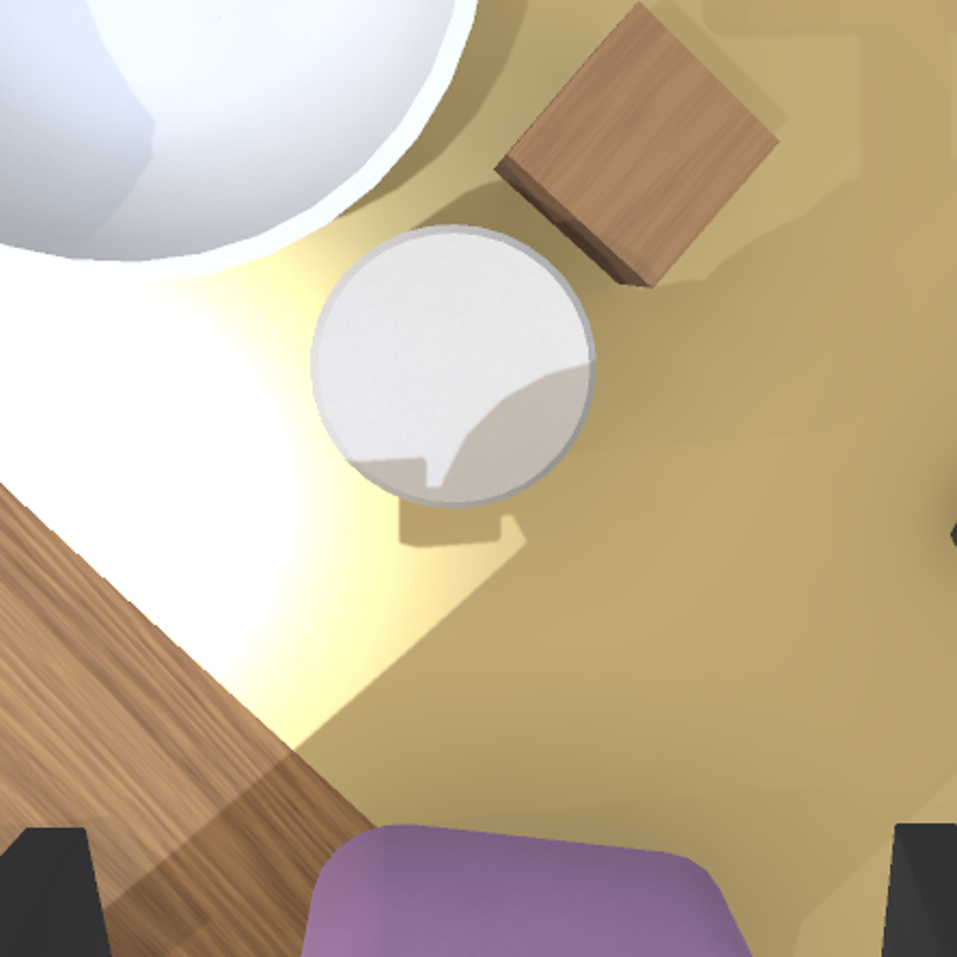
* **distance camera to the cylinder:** 15 cm.
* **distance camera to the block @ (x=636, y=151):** 16 cm.
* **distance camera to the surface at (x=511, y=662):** 20 cm.
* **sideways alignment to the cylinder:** Left 1 cm.
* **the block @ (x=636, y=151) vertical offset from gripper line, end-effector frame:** Up 6 cm.
